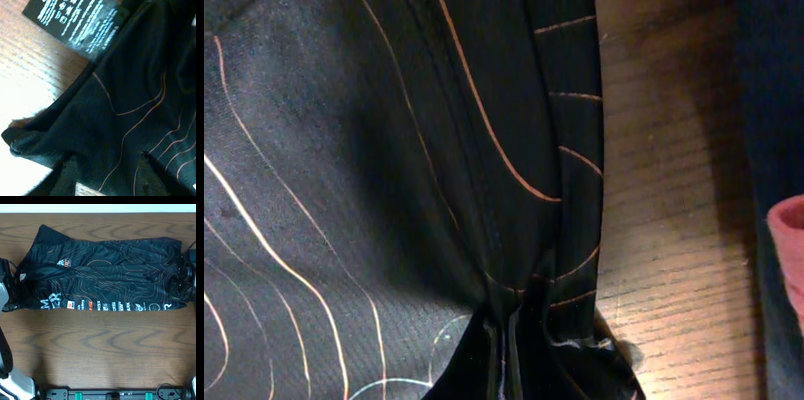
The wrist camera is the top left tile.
Depth aside, aligning with the black care label at pixel (75, 21) needs a move of 1.6 cm to the left and 6.8 cm up.
Measured along the approach axis, the fingertips are short of the black care label at pixel (75, 21) by 2.8 cm.
